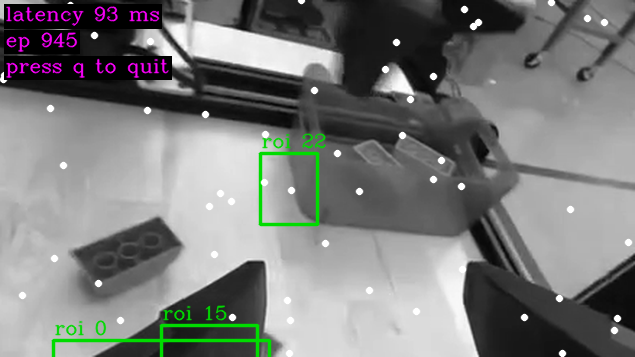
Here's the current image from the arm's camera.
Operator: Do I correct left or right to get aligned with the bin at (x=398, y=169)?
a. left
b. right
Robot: b
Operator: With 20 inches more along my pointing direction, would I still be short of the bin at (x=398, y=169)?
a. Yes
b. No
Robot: b
